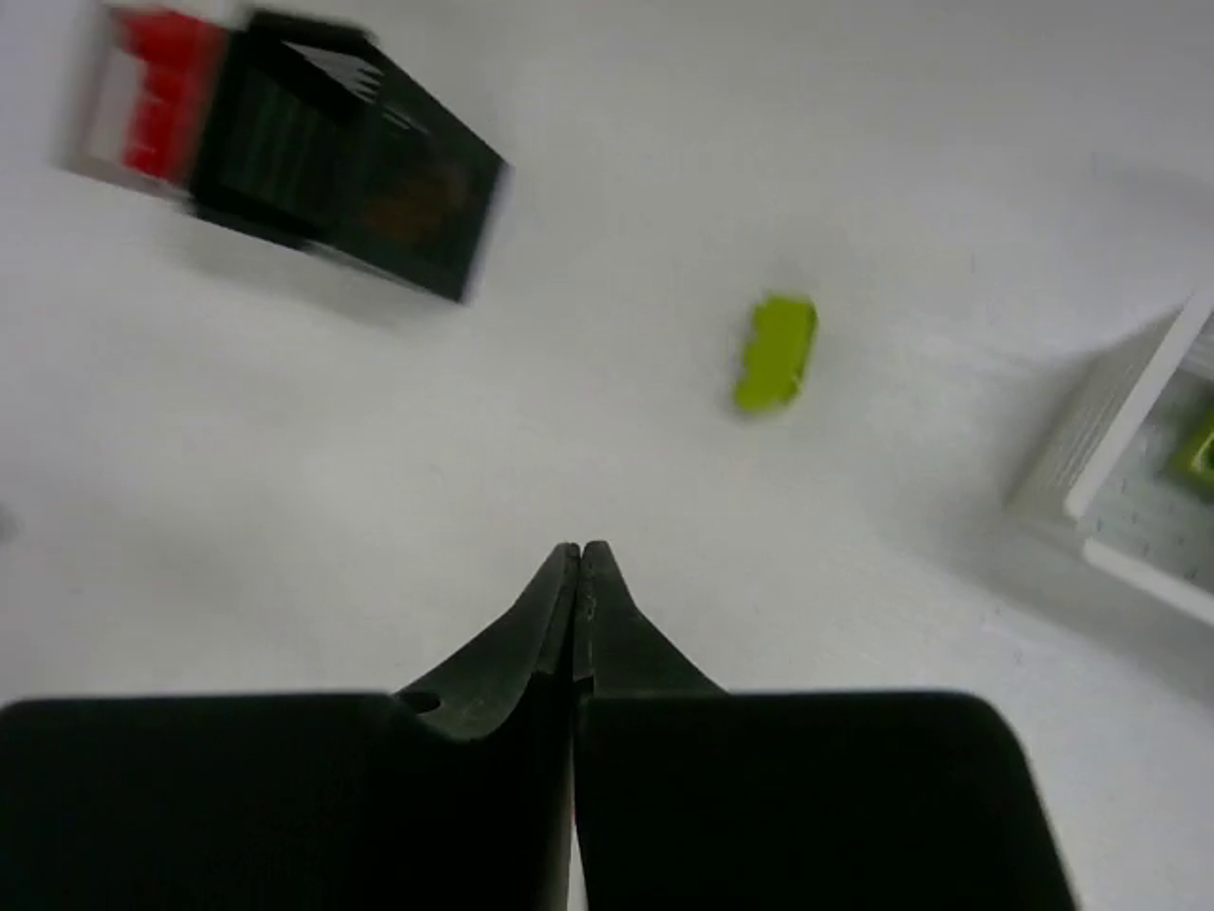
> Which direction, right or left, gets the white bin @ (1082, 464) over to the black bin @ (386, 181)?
left
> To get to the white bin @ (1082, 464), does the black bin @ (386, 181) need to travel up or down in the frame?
down
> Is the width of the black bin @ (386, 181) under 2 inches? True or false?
false
